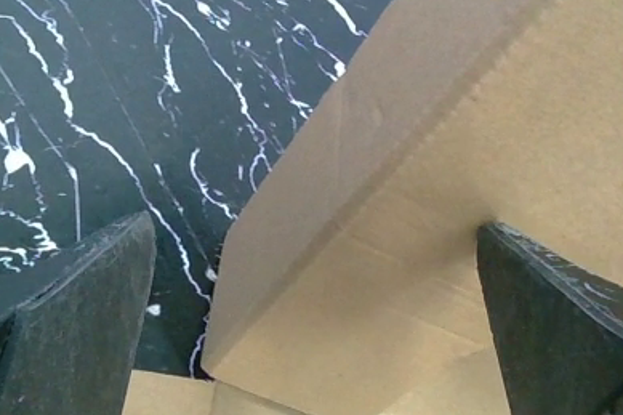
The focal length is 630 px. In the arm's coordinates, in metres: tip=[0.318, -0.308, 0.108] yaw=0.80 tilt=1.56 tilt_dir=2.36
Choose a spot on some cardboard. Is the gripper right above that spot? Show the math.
Cardboard: pixel (596, 72)
Where the gripper would land: (302, 253)
Error right in the picture ≈ 0.021 m
Error up in the picture ≈ 0.005 m
Picture right, in the arm's axes = (cos(yaw), sin(yaw)) = (cos(0.80), sin(0.80)) = (0.697, 0.717)
Picture up, in the arm's axes = (-sin(yaw), cos(yaw)) = (-0.717, 0.697)
Move = error right × picture right + error up × picture up = 0.021 × (0.697, 0.717) + 0.005 × (-0.717, 0.697) = (0.011, 0.019) m
Target = tip + move = (0.318, -0.308) + (0.011, 0.019) = (0.329, -0.289) m
Distance to move = √(0.011² + 0.019²) = 0.022 m
Lined up (within 0.02 m)? 0.022 ≥ 0.02, so no
